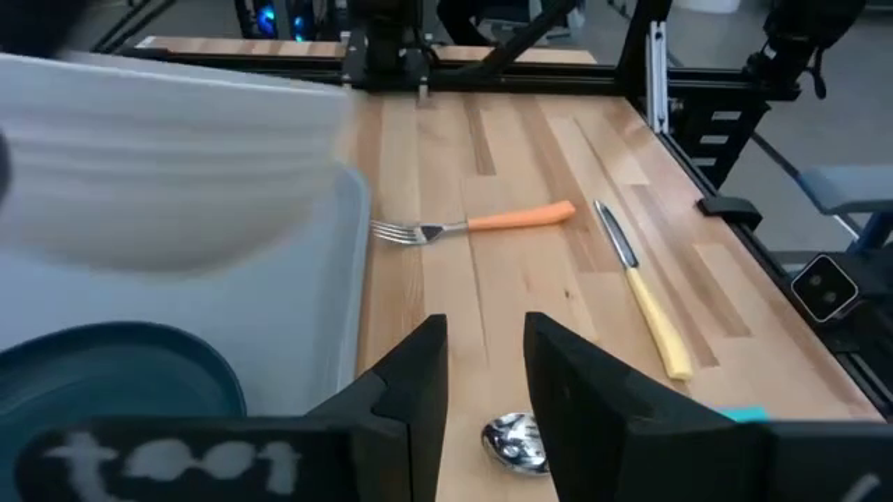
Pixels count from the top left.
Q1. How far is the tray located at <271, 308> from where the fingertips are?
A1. 28.4 centimeters

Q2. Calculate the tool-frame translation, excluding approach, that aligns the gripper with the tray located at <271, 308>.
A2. 14.9 centimeters left; 10.4 centimeters down

